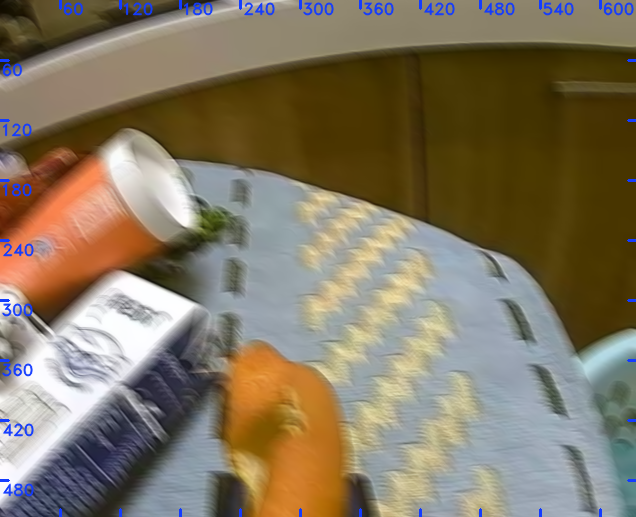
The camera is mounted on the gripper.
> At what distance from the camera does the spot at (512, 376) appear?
The spot at (512, 376) sits about 0.193 meters away.
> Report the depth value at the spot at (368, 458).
I'd estimate 0.168 meters.
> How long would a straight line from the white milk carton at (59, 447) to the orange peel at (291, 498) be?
Roughly 0.097 meters.
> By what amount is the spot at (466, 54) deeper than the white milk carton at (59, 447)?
The spot at (466, 54) is farther by 0.262 meters.
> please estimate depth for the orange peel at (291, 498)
Somewhere near 0.092 meters.
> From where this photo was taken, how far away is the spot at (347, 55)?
Maybe 0.386 meters.
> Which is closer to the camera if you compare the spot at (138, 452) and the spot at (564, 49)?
The spot at (138, 452) is the nearer one.
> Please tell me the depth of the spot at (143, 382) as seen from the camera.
I'd estimate 0.169 meters.
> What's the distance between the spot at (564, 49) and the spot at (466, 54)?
I'd say 0.094 meters.
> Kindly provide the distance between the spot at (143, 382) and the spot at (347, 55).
Looks like 0.304 meters.
